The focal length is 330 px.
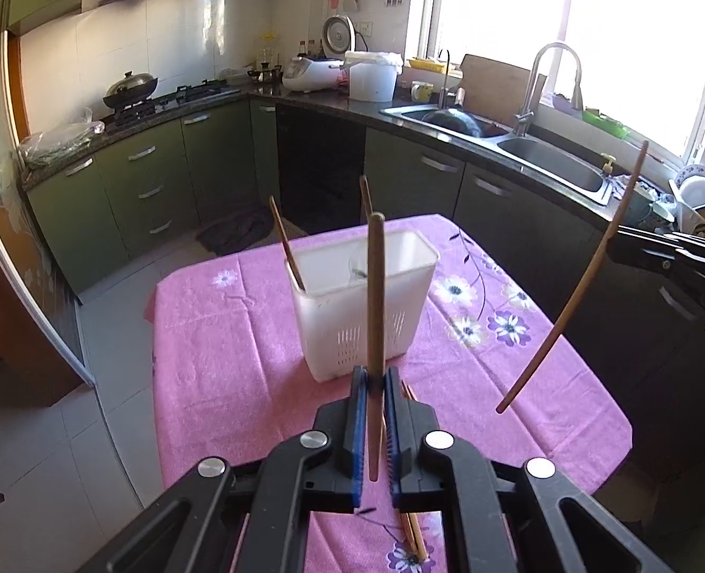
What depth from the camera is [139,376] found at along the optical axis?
1126 millimetres

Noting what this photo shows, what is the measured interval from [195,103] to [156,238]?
0.761 meters

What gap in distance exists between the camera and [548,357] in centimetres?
41.3

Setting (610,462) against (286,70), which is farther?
(286,70)

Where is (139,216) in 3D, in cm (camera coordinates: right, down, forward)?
(-112.9, -37.7, 142.9)

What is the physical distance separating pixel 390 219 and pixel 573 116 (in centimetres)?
87.2

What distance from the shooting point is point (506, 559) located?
38 millimetres

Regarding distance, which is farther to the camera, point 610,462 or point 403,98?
point 403,98

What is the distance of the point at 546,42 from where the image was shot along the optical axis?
910mm

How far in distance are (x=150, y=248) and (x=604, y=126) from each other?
7.400ft

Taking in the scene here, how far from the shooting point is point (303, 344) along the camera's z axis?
355 millimetres

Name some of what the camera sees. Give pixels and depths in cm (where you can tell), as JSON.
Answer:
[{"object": "double sink", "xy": [546, 163]}, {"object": "white plastic utensil holder", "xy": [359, 316]}, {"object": "pink flowered tablecloth", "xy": [229, 364], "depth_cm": 39.6}]

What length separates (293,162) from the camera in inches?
58.75

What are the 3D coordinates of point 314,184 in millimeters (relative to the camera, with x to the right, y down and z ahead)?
(-176, -468, 1448)

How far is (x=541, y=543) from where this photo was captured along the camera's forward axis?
0.043m

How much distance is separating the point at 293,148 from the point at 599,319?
4.627 feet

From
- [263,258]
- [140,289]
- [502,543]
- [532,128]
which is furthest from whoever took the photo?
[140,289]

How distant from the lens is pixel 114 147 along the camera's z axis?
1122 mm
